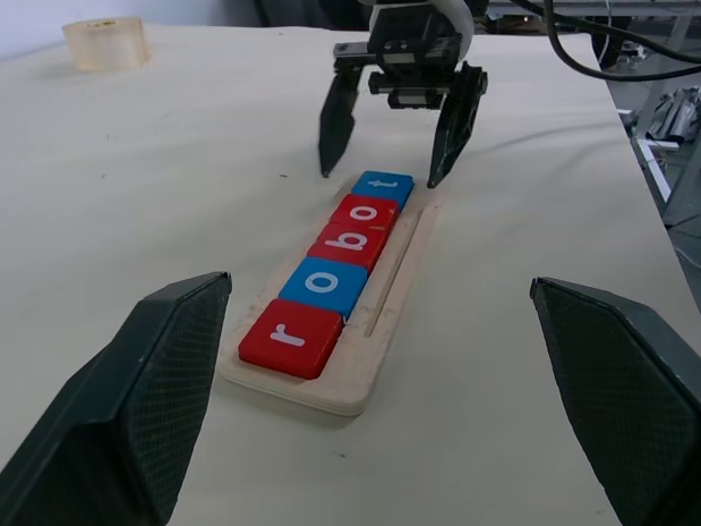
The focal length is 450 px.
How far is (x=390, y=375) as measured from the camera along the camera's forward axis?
7.18 inches

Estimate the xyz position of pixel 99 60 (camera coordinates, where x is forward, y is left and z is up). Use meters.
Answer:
(0.571, 0.326, 0.263)

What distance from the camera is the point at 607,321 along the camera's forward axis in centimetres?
7.4

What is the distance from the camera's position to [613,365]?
0.073 m

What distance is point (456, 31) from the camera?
248mm

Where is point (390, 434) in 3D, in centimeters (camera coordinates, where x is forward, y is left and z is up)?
(16.1, -1.4, -6.2)

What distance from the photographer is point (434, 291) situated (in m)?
0.224

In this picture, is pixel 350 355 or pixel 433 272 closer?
pixel 350 355

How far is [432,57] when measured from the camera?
0.249m

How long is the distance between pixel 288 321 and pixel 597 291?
0.406 ft

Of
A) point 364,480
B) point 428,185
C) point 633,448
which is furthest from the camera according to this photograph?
point 428,185

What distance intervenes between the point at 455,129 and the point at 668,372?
0.221m

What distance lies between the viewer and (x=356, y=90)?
0.979 feet

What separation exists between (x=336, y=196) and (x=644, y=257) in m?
0.183

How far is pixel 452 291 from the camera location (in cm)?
22.3

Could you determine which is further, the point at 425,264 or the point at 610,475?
the point at 425,264

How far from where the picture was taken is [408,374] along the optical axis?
0.597 ft

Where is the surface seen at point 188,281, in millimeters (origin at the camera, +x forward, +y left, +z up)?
(86, 31, -4)

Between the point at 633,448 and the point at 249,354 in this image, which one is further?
the point at 249,354

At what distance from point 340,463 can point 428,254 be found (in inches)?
5.07

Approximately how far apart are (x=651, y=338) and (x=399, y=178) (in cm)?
22.1

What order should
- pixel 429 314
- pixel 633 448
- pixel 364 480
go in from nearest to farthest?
pixel 633 448
pixel 364 480
pixel 429 314

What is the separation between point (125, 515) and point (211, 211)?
24.0 cm
